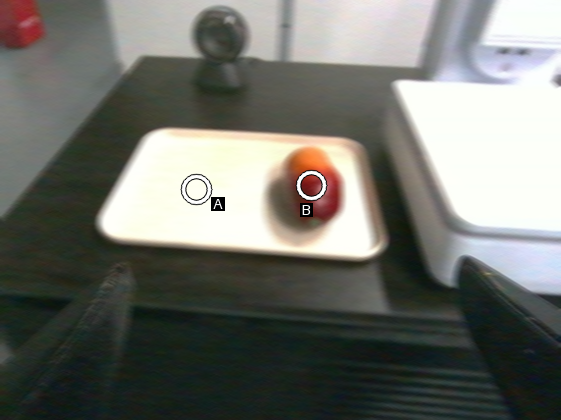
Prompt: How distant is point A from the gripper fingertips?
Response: 38.5 cm.

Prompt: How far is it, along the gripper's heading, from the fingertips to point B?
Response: 27.4 cm.

